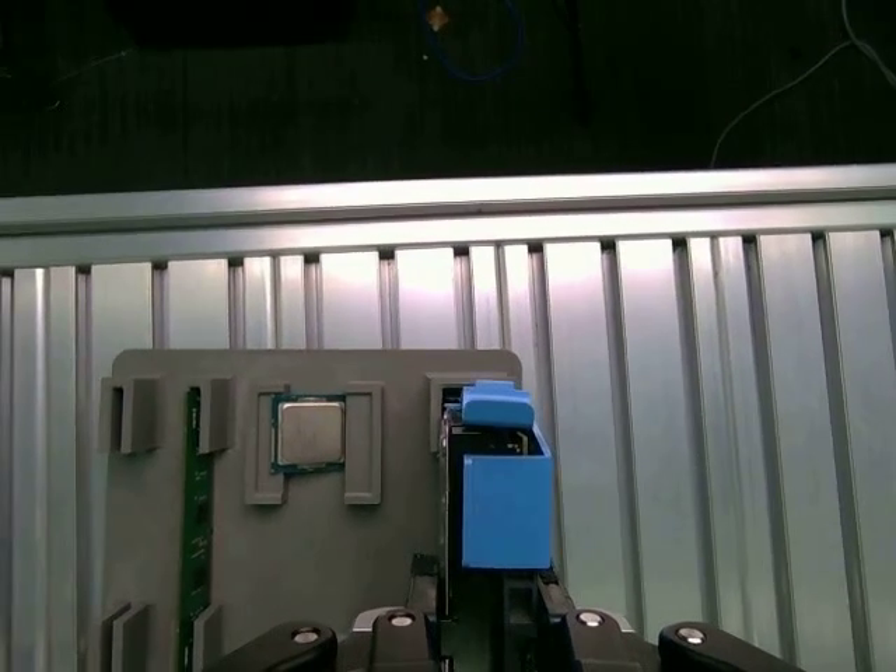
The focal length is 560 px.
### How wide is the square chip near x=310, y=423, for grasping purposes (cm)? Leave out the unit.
3.3

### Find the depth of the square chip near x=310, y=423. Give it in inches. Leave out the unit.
10.7

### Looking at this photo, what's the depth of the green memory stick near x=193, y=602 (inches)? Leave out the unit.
10.1

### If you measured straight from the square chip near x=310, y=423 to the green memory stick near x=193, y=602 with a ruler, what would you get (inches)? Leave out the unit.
3.8

